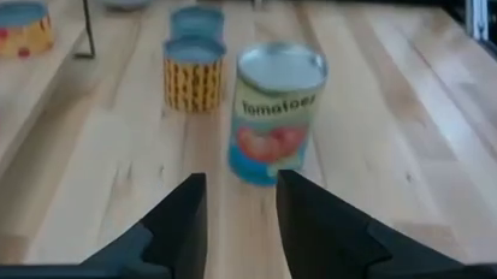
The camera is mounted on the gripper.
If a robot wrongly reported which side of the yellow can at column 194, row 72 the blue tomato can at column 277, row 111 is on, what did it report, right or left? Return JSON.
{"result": "left"}

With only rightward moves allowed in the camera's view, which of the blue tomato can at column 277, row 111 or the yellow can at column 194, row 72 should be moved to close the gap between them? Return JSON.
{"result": "the yellow can"}

